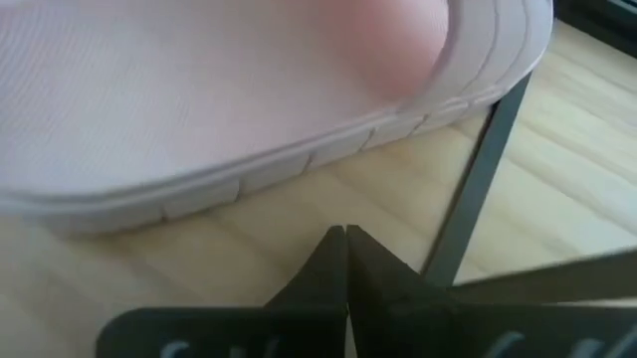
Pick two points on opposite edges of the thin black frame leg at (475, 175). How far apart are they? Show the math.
True size ≈ 1.1 cm
Edge pixels: (464, 170), (490, 182)
Size in the image = √((490 - 464)² + (182 - 170)²) = 29 px
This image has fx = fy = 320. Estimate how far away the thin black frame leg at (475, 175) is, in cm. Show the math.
Depth = focal length · true size / size in the image = 320 · 1.1 / 29 = 12.1 cm
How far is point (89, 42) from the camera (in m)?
0.115
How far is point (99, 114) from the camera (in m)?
0.105
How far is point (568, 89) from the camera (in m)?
0.165
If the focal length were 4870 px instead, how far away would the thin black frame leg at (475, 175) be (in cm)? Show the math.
Depth = focal length · true size / size in the image = 4870 · 1.1 / 29 = 184.7 cm
